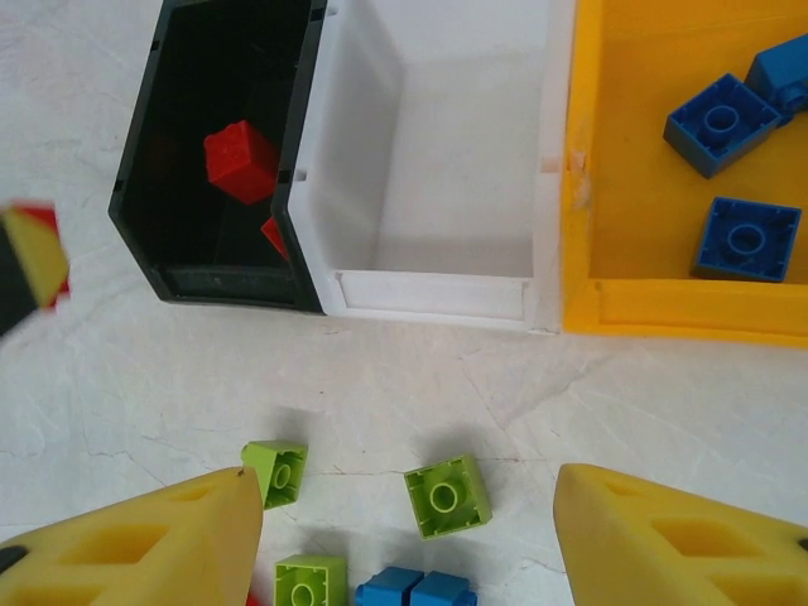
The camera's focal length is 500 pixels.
Q: Taking x to grow rightward, would the offset dx = x_object - x_centre for the orange bin at <631, 190> be negative or positive? Return JSON.
A: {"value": "positive"}
Q: Which side of the orange bin at <631, 190> would you tap to send it away from the middle of the picture, right or left? Return JSON.
A: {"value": "left"}
